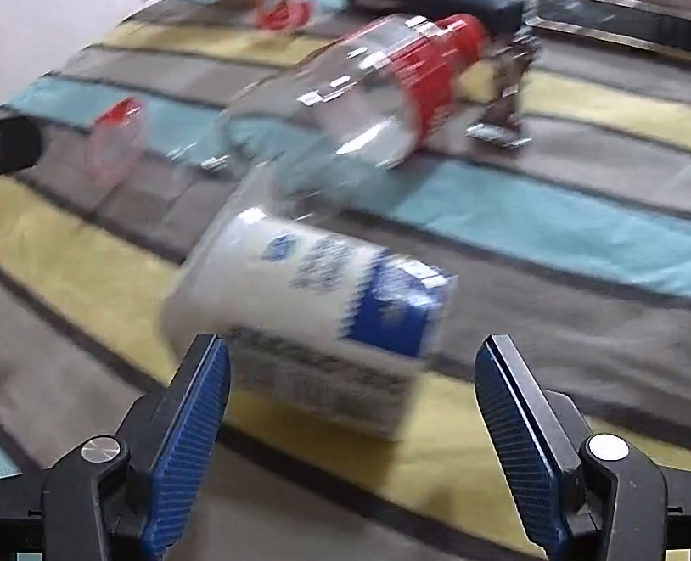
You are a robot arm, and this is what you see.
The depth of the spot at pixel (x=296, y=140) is 17.5cm.
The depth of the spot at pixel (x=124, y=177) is 25.0cm.
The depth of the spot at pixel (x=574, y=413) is 8.9cm.
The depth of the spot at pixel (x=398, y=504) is 13.4cm.
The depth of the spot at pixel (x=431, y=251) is 19.5cm.
